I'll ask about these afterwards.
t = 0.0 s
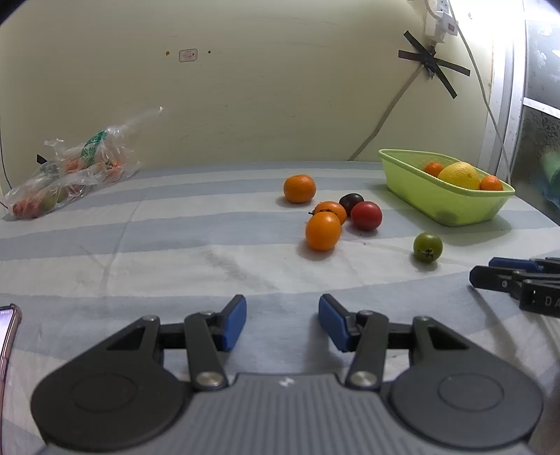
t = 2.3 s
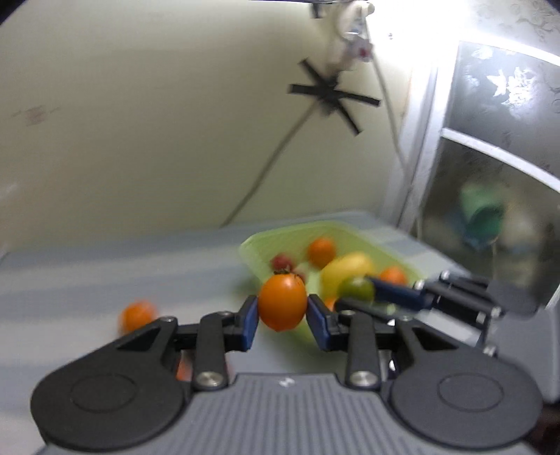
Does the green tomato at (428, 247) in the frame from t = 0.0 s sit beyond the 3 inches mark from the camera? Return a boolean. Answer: True
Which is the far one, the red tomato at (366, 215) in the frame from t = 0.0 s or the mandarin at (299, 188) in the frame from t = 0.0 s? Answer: The mandarin.
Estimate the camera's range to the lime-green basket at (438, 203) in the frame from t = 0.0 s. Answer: About 10.3 inches.
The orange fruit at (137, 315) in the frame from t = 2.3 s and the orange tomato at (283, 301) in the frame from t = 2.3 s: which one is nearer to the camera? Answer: The orange tomato.
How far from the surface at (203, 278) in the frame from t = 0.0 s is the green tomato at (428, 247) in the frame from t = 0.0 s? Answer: About 7.4 inches.
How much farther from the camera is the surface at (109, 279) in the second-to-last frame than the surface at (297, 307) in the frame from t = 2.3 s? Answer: 1.7 inches.
